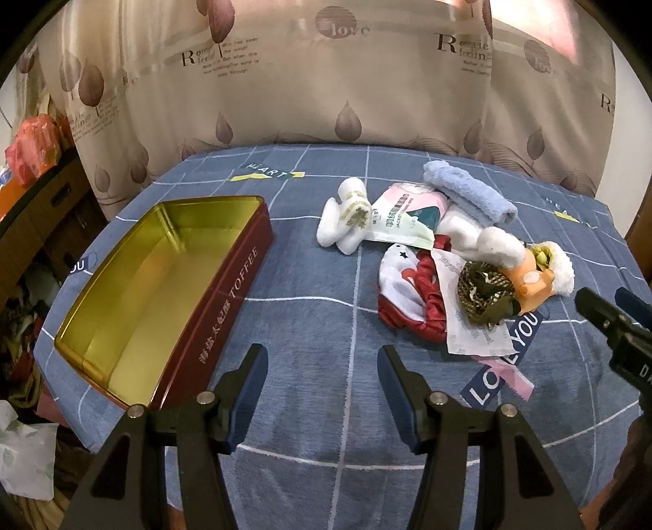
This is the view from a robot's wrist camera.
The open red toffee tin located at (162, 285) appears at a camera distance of 23.6 cm.
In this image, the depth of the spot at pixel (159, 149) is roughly 49.0 cm.
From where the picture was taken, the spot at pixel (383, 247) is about 25.2 cm away.
